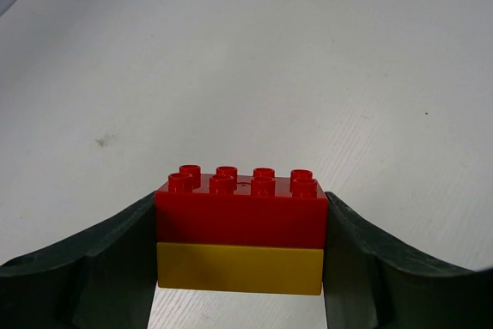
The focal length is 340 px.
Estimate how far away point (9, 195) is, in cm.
35.3
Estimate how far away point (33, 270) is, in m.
0.06
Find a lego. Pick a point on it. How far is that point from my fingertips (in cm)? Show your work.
Where the fingertips would meet: at (238, 200), depth ≈ 14.9 cm
Lego: at (258, 270), depth ≈ 12.7 cm
Forward = object depth - fingertip depth = 12.7 - 14.9 = -2.2 cm
Right of the fingertips ≈ 0.9 cm
Down from the fingertips ≈ 2.4 cm
Straight-line distance = √(forward² + right² + down²) = √((-2.2)² + 0.9² + 2.4²) = 3.4 cm
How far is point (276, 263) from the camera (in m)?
0.13
